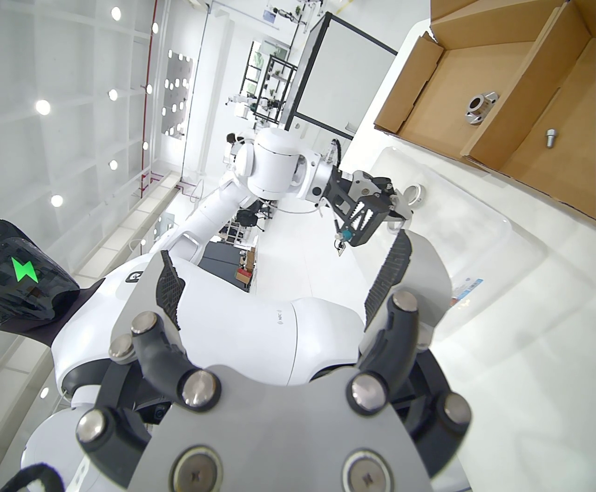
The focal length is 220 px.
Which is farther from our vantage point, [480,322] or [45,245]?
[45,245]

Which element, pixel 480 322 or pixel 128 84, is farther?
pixel 128 84

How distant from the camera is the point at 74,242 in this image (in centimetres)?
507.7

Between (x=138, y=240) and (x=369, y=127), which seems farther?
(x=138, y=240)

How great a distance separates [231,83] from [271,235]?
14.306ft

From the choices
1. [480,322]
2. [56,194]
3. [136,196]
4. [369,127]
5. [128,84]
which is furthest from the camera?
[136,196]

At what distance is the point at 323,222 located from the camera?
8.871ft

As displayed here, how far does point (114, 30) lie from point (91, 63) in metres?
0.952

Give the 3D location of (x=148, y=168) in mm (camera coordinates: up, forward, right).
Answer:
(2065, 6739, -4088)

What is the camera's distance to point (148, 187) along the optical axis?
22.497 feet

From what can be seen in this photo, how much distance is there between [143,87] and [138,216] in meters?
3.467

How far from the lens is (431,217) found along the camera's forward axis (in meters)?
0.404

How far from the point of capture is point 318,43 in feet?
2.761

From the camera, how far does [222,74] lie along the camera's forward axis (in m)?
5.831

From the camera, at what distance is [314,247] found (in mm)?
2781

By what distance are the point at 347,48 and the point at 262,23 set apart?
20.957ft

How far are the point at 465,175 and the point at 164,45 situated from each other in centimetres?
779.3

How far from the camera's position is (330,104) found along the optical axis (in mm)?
985

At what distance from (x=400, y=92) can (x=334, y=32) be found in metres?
0.549

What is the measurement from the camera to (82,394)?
31.4 cm

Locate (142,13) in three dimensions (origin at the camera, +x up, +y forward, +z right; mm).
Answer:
(5307, 4894, -3325)

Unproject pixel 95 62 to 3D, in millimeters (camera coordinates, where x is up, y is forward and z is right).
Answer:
(3554, 4266, -3805)

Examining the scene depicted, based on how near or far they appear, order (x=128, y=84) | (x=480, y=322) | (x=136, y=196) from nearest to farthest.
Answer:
(x=480, y=322) → (x=128, y=84) → (x=136, y=196)
